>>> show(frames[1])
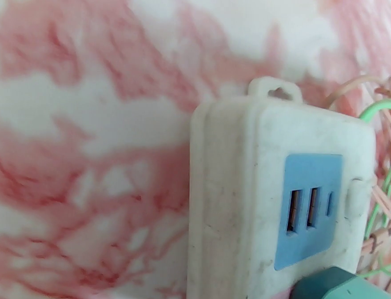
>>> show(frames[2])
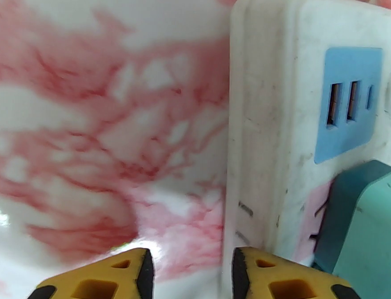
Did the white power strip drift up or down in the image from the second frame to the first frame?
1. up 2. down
2
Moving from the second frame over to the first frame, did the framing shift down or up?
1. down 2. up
2
